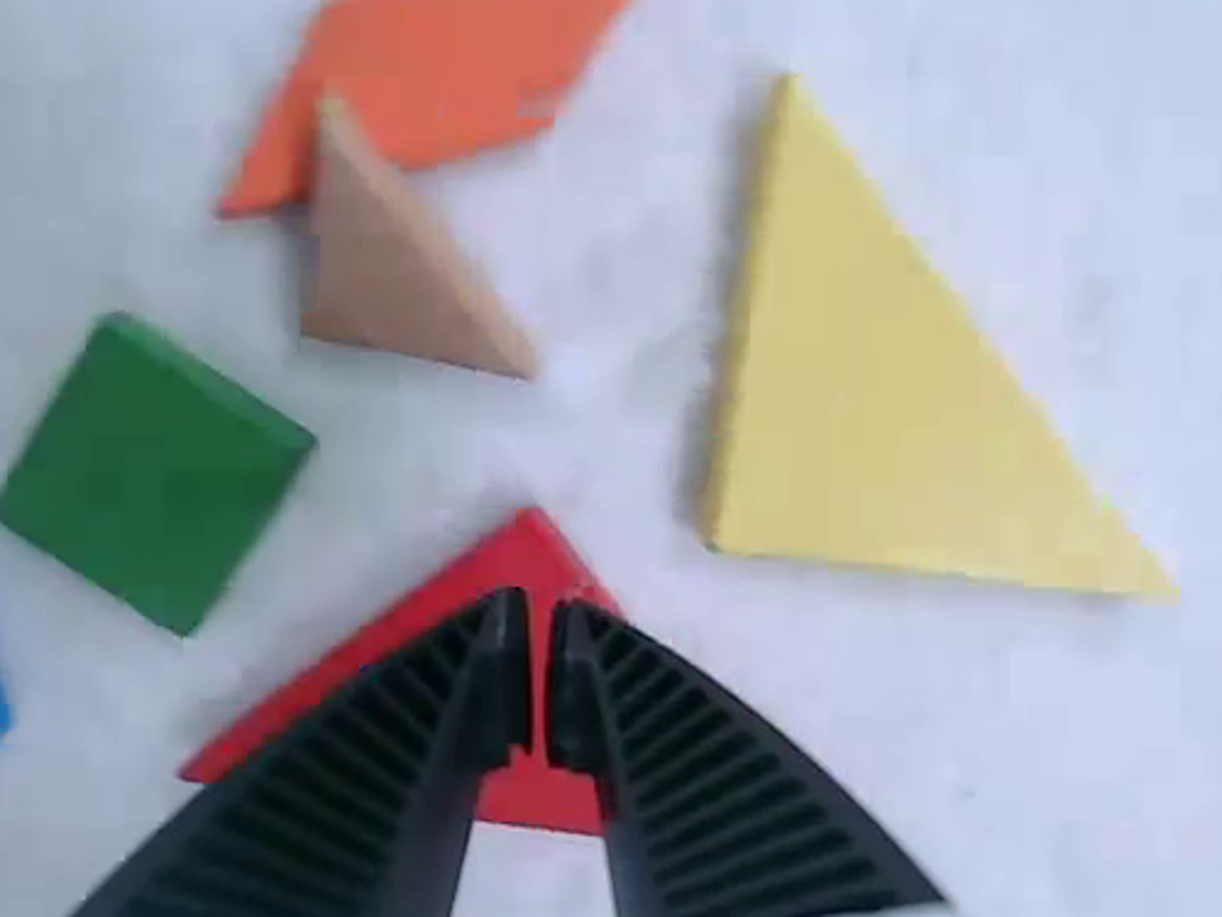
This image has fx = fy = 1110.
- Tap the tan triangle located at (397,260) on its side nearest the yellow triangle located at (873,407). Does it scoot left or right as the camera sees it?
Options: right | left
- left
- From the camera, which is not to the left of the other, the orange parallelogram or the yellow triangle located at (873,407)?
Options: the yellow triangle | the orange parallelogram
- the yellow triangle
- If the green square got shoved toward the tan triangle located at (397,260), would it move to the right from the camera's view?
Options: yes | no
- yes
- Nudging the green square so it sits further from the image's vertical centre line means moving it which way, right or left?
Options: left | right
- left
